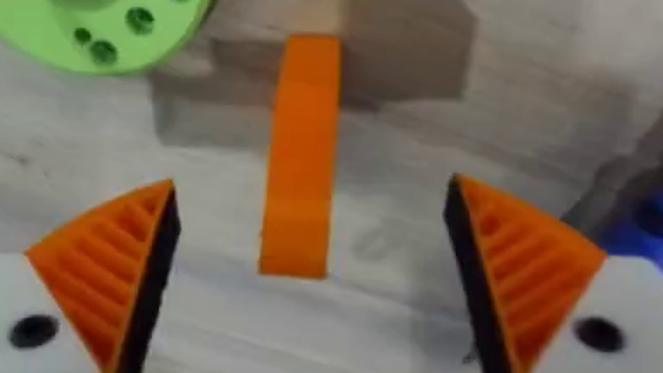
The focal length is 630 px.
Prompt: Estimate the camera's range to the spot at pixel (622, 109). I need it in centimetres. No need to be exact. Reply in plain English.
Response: Measured from the camera, the spot at pixel (622, 109) is 25 centimetres away.

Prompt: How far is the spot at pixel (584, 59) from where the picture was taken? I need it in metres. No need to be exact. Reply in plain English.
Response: The camera sees the spot at pixel (584, 59) at a depth of 0.24 metres.

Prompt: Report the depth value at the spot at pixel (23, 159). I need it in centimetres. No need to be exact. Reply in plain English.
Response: Looking through the camera, the spot at pixel (23, 159) is about 27 centimetres away.

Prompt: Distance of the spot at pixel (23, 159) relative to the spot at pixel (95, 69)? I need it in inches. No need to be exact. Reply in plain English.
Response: distance from the spot at pixel (95, 69) to the spot at pixel (23, 159) is roughly 3 inches

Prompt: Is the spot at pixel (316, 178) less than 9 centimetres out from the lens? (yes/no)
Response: no

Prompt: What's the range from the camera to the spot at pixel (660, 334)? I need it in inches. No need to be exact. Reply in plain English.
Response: From where the picture was taken, the spot at pixel (660, 334) is about 5 inches away.

